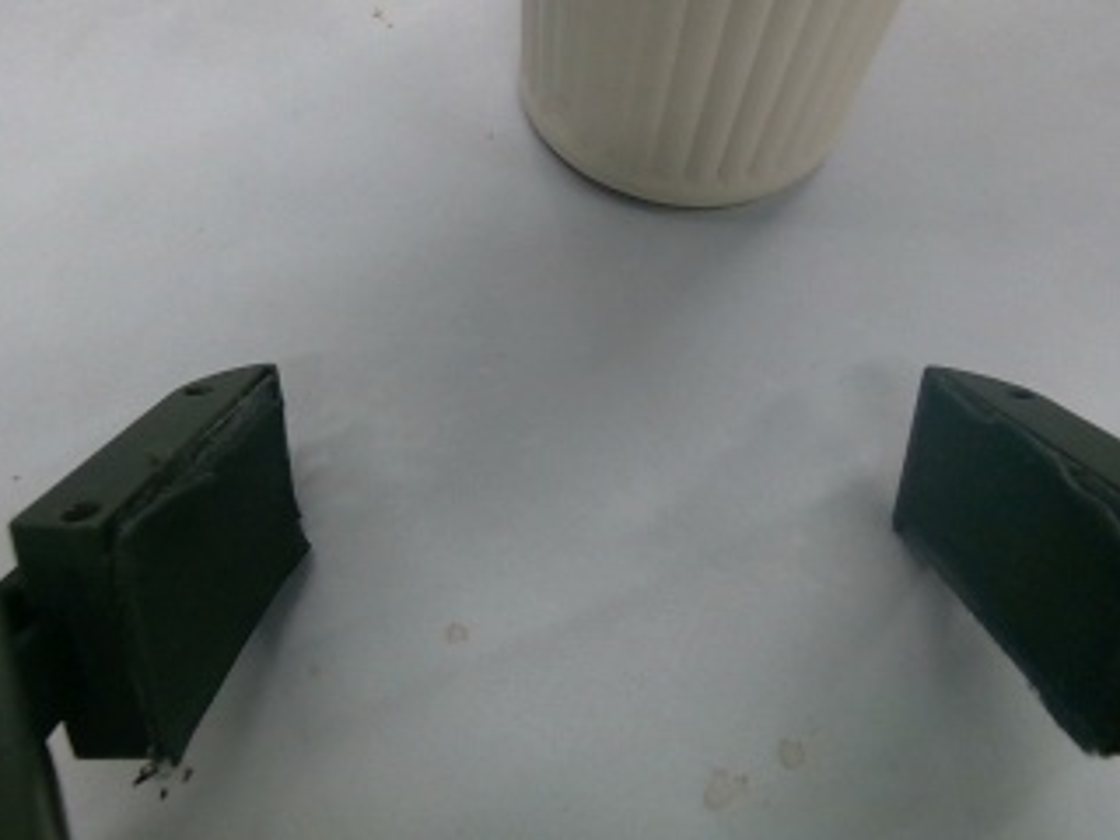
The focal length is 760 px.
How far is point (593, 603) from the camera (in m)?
0.10
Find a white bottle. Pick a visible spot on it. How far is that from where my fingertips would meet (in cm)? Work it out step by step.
Where the fingertips would meet: pixel (617, 434), depth ~ 11.2 cm
White bottle: pixel (687, 92), depth ~ 10.6 cm
Ahead = object depth - fingertip depth = 10.6 - 11.2 = -0.6 cm
Right of the fingertips ~ 0.9 cm
Down from the fingertips ~ -4.8 cm
Straight-line distance = sqrt(ahead**2 + right**2 + down**2) = sqrt((-0.6)**2 + 0.9**2 + (-4.8)**2) = 4.9 cm
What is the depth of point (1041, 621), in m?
0.07
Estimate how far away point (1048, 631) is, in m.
0.07
